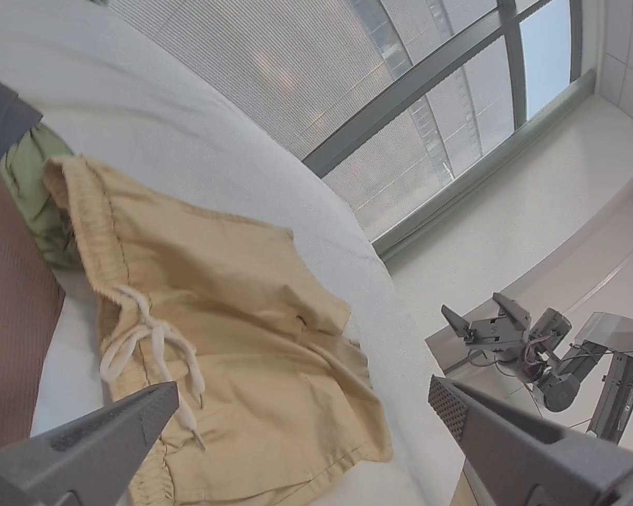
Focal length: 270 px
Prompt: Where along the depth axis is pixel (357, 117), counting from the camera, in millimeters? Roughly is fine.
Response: About 1435 millimeters.

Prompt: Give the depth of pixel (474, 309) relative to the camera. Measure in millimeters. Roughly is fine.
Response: About 1900 millimeters.

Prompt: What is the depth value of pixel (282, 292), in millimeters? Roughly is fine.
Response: About 288 millimeters.

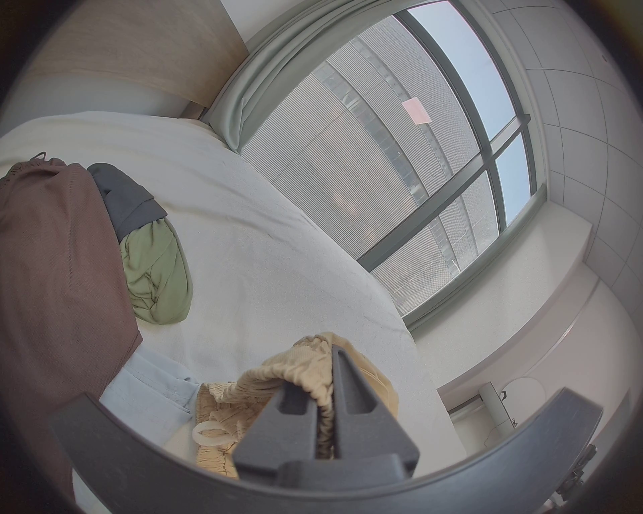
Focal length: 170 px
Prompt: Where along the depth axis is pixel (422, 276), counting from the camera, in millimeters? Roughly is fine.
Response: About 1635 millimeters.

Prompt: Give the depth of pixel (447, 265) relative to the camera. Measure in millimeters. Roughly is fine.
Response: About 1605 millimeters.

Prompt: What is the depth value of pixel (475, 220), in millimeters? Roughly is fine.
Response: About 1374 millimeters.

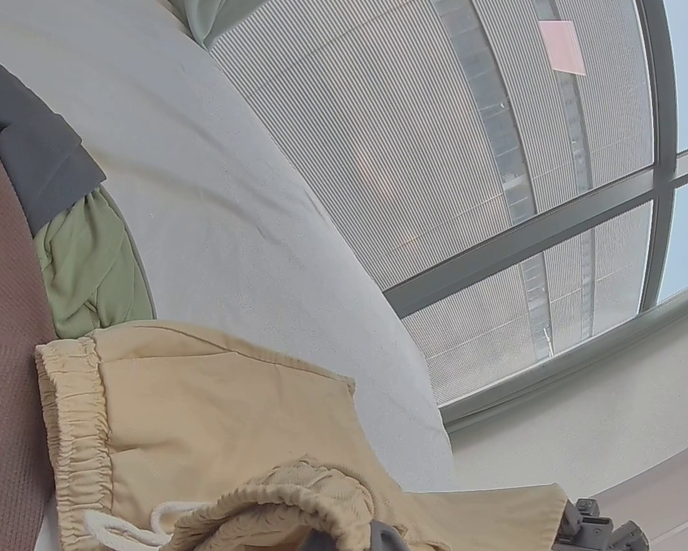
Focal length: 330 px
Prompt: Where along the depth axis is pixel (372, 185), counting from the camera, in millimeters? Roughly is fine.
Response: About 1302 millimeters.

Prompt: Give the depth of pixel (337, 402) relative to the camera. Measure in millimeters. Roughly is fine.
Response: About 479 millimeters.

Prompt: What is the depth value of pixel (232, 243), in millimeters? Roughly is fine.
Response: About 445 millimeters.

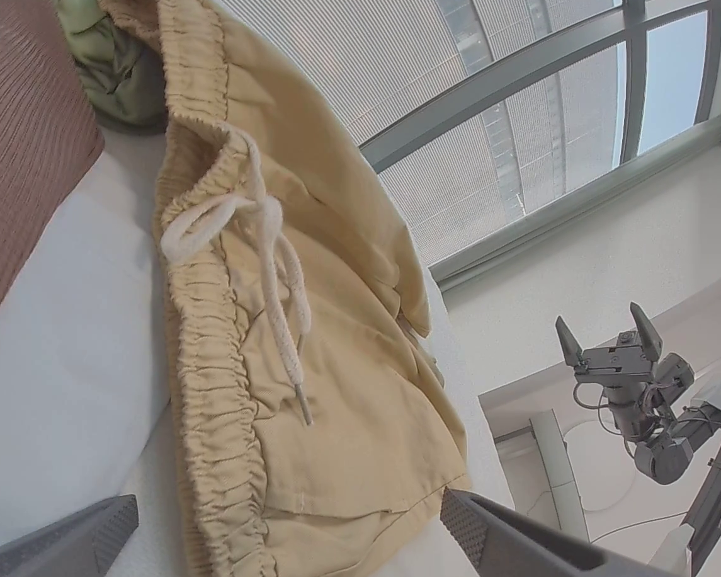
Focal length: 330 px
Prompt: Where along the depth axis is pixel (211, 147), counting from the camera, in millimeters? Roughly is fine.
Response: About 129 millimeters.

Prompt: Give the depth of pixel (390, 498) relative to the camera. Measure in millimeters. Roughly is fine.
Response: About 193 millimeters.

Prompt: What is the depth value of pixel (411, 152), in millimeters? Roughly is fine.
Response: About 1490 millimeters.

